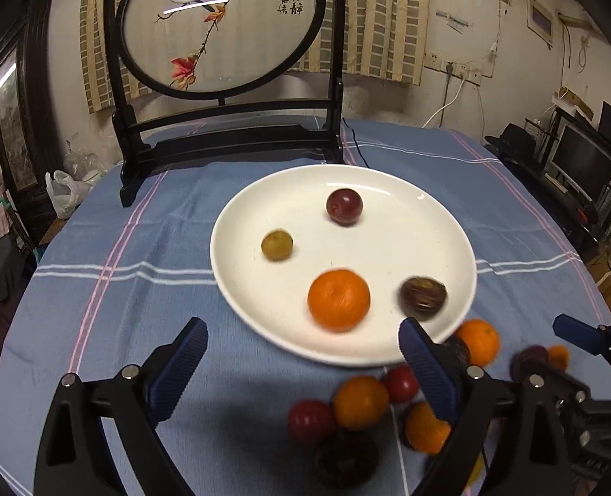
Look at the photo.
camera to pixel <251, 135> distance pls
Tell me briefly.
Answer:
The picture puts pixel <251, 135> at a depth of 35.5 cm.
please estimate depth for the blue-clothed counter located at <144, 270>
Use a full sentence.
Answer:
Relative to the camera, the blue-clothed counter located at <144, 270> sits at a depth of 22.0 cm.
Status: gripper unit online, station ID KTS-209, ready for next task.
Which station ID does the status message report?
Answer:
KTS-209
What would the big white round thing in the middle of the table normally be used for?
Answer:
It is a plate, normally used for serving or holding food.
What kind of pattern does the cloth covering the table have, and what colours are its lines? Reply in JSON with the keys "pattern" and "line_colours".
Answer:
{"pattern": "crossing stripes", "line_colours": ["white", "pink"]}
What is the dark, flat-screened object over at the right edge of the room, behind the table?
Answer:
It looks like a computer monitor.
